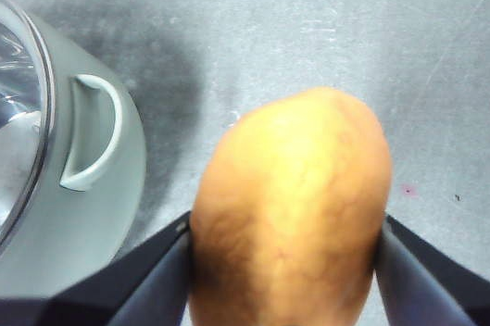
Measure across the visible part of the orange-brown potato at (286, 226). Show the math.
True size ~ 5.0 cm
Edge pixels: (193, 208), (375, 244)
Size in pixels = sqrt((375 - 193)**2 + (244 - 208)**2) = 186 px
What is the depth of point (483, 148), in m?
0.332
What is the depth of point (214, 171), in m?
0.110
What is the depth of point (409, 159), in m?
0.339
